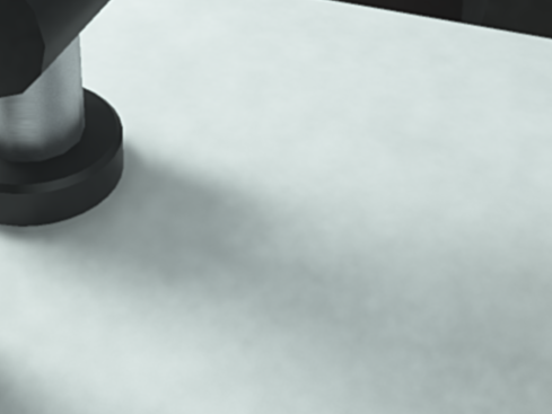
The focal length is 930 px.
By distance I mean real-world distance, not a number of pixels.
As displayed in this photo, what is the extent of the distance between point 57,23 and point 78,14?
0.024 meters

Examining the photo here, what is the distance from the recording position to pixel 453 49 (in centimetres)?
78.0

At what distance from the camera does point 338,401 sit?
0.505m

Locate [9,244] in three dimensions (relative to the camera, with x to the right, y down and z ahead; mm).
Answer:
(-163, 23, 568)

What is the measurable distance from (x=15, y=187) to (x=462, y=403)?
28.8 cm

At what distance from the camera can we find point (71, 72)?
55.3 centimetres

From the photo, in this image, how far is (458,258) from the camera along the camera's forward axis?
0.595 meters

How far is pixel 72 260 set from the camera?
56.3cm

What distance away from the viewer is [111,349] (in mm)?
517

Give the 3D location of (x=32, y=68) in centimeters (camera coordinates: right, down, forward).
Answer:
(-13.1, -7.4, 49.7)

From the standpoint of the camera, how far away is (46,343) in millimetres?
516

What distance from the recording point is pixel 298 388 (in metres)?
0.509

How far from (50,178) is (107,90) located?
5.80 inches

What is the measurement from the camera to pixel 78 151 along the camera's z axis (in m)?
0.584

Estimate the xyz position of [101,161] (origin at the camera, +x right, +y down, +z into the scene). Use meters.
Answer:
(-0.109, -0.028, 0.581)
